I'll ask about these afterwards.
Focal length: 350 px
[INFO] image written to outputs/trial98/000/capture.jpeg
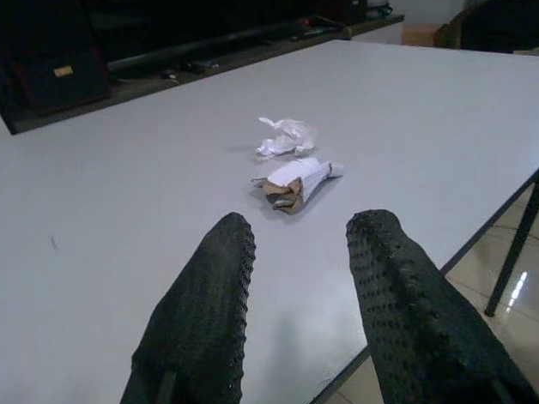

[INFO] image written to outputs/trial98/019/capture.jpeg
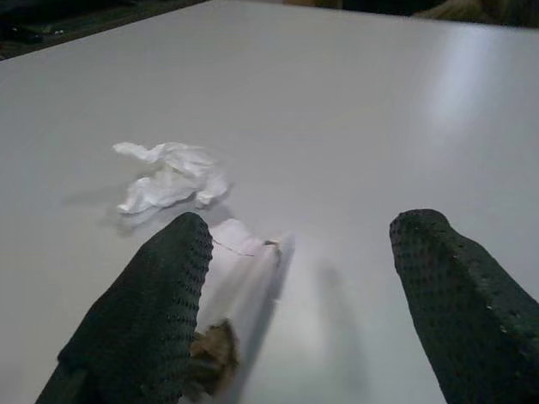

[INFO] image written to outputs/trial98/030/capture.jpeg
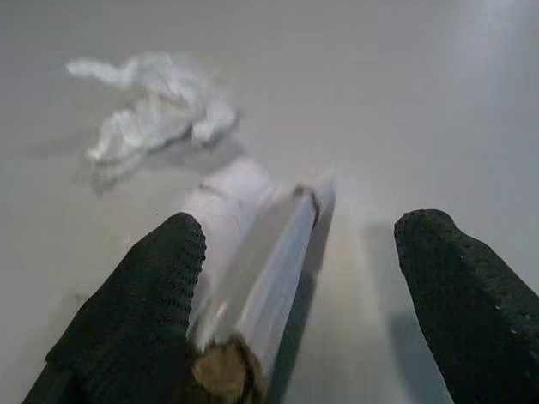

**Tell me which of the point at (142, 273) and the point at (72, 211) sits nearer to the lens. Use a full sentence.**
Weighing the point at (142, 273) against the point at (72, 211) for camera distance, the nearer is the point at (142, 273).

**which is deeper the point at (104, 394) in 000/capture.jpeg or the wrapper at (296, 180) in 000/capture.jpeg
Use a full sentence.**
Of the point at (104, 394) in 000/capture.jpeg and the wrapper at (296, 180) in 000/capture.jpeg, the more remote from the camera is the wrapper at (296, 180) in 000/capture.jpeg.

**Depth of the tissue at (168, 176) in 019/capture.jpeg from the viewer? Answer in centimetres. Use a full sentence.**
From the lens, the tissue at (168, 176) in 019/capture.jpeg is about 23.5 centimeters away.

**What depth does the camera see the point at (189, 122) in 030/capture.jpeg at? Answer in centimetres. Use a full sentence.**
The camera sees the point at (189, 122) in 030/capture.jpeg at a depth of 17.4 centimeters.

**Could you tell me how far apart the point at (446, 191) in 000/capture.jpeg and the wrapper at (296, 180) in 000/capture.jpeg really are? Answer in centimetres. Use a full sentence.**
Between the point at (446, 191) in 000/capture.jpeg and the wrapper at (296, 180) in 000/capture.jpeg, the distance is 15.6 centimeters.

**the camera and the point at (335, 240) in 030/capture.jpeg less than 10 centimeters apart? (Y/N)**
N

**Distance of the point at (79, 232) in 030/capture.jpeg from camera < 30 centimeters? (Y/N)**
Y

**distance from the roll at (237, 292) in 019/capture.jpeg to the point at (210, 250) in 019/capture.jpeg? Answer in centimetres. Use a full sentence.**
The real-world distance between the roll at (237, 292) in 019/capture.jpeg and the point at (210, 250) in 019/capture.jpeg is approximately 6.5 centimeters.

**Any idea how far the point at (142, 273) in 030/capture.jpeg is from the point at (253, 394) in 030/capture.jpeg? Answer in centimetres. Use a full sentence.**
The 3D distance between the point at (142, 273) in 030/capture.jpeg and the point at (253, 394) in 030/capture.jpeg comes to 3.6 centimeters.

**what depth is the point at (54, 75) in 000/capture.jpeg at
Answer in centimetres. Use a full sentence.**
Seen from the camera, the point at (54, 75) in 000/capture.jpeg lies at a depth of 91.5 centimeters.

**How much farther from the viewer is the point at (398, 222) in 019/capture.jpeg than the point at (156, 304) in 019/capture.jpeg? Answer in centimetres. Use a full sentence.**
The distance from the camera to the point at (398, 222) in 019/capture.jpeg exceeds that to the point at (156, 304) in 019/capture.jpeg by 3.5 centimeters.

